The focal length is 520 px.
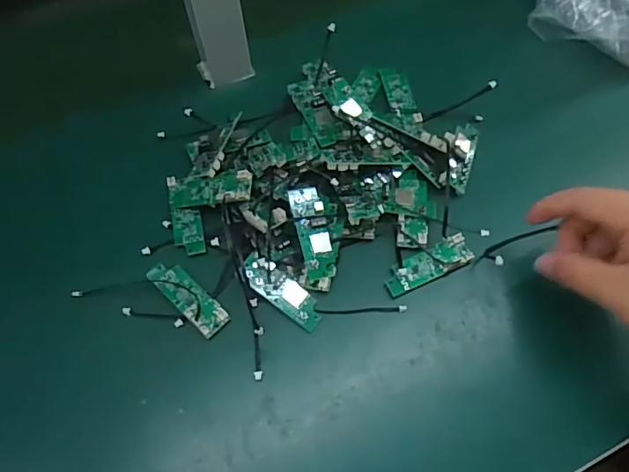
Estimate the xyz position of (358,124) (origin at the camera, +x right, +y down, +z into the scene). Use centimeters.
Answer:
(3.7, -9.2, 42.8)

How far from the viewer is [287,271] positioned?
1.281 feet

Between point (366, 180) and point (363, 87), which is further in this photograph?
point (363, 87)

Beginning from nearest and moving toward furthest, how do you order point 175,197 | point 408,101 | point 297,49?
point 175,197 → point 408,101 → point 297,49

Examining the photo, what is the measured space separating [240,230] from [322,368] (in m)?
0.126

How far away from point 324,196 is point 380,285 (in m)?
0.081

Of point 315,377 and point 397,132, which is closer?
point 315,377

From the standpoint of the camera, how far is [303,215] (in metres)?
0.388

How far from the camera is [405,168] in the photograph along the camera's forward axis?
1.406 feet

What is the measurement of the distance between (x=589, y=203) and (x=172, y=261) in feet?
0.962

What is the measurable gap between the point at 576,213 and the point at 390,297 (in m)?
0.137

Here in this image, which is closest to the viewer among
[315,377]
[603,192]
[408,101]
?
[603,192]

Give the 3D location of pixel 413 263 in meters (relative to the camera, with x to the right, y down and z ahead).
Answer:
(0.075, 0.021, 0.392)

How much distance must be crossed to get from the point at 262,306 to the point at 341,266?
0.067m

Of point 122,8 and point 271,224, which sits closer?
point 271,224

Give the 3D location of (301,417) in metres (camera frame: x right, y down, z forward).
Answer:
(-0.009, 0.124, 0.353)

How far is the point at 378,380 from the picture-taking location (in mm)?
363

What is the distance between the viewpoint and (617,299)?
0.305m

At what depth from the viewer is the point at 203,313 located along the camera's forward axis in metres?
0.376

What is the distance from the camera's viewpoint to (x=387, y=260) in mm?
398

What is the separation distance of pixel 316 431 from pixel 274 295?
0.099 metres

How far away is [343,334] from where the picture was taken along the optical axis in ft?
1.229

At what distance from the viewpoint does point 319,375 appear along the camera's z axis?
14.30 inches
